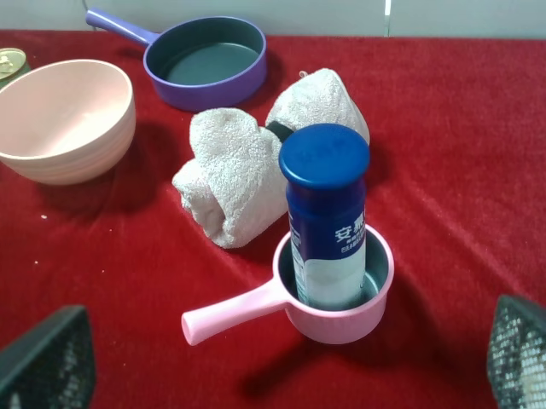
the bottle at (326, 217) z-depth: 28 cm.
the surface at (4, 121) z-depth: 51 cm.
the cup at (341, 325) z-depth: 35 cm.
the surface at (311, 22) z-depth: 66 cm.
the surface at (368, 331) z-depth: 38 cm.
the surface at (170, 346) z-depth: 40 cm.
